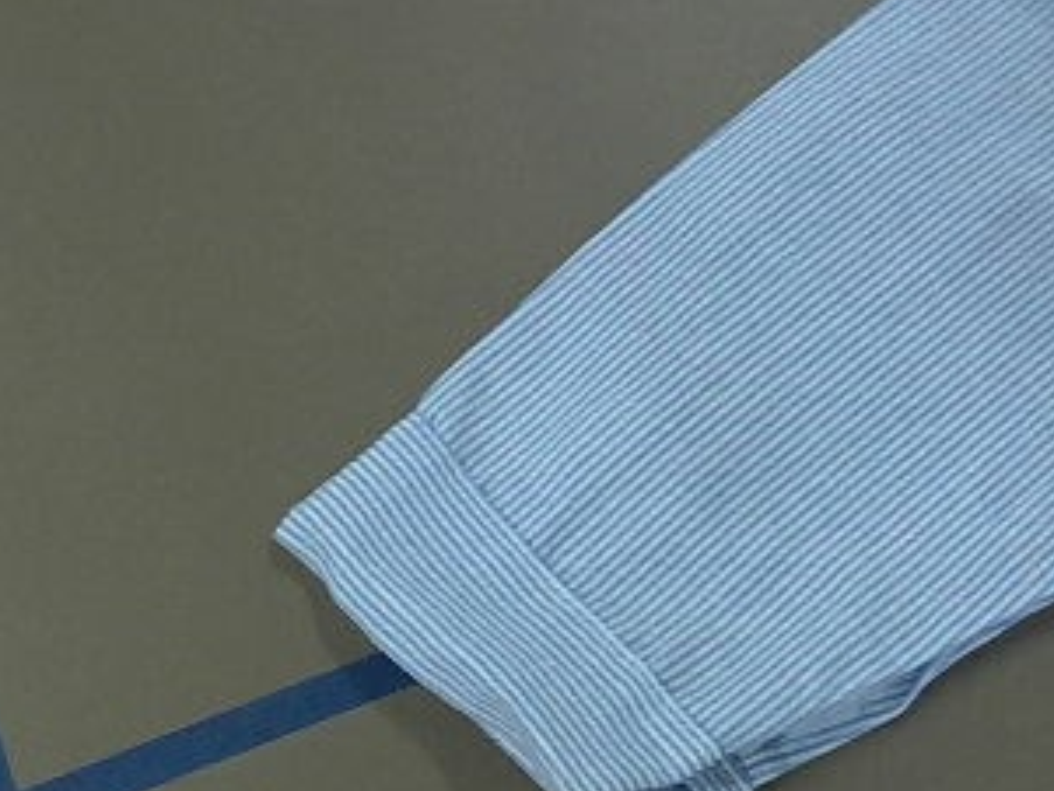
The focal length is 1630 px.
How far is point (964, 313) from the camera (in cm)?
38.3
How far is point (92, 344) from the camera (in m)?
0.383
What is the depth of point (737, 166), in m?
0.393
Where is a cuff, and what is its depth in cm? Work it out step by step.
Location: (411, 544)
Edge pixels: (459, 708), (578, 600)
Size in the image = sqrt((578 - 459)^2 + (708 - 600)^2) = 161 px
Physical size ≈ 3.7 cm
Distance = focal length * physical size / size in the image = 1630 * 3.7 / 161 = 37.5 cm
